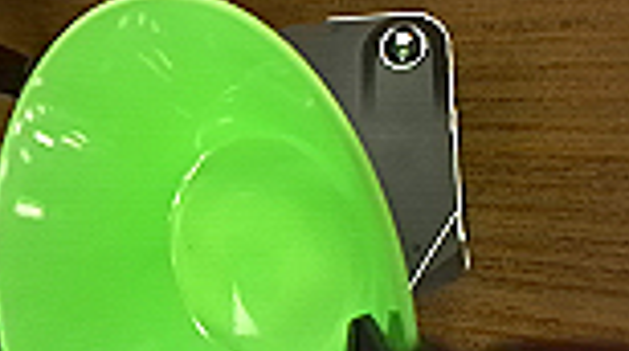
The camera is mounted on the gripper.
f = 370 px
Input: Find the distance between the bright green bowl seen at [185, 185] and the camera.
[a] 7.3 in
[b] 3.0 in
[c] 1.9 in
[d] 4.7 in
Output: a
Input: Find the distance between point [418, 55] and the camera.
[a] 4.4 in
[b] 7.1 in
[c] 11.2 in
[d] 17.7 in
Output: d
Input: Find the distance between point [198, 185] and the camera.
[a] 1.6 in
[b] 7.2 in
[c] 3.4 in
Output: b
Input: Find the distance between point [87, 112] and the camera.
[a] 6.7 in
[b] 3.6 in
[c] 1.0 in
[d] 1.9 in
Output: a
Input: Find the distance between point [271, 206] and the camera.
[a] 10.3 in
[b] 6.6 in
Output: b
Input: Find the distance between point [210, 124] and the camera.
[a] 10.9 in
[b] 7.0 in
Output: b
